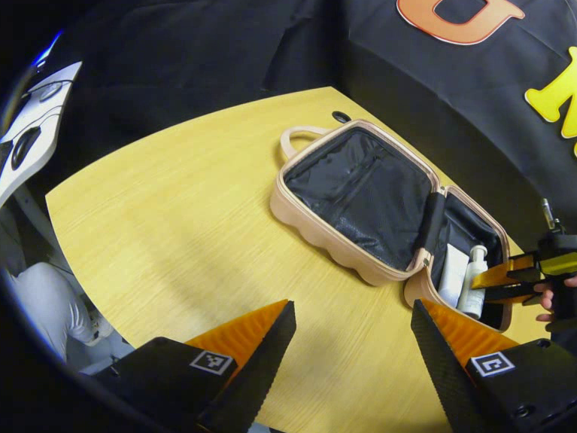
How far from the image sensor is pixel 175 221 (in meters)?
0.260

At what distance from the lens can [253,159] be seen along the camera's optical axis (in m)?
0.346

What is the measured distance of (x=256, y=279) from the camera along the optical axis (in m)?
0.255

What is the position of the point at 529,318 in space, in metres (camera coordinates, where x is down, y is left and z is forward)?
(0.325, -0.572, 0.312)

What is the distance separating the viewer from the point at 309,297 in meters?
0.260

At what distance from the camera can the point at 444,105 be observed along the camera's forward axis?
41.6 cm

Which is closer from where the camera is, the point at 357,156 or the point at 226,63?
the point at 357,156

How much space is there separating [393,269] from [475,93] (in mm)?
500

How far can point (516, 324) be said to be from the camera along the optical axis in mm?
297

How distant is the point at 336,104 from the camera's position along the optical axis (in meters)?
0.531

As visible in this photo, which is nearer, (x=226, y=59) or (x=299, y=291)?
(x=299, y=291)

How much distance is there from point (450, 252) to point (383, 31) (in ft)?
1.995

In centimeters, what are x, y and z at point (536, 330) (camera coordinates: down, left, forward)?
(37.5, -59.4, 28.9)

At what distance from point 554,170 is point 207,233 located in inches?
29.67

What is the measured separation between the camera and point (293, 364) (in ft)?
0.687

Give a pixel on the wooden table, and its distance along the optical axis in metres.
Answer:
(166, 232), 0.249 metres

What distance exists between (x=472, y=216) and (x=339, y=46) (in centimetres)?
60.3
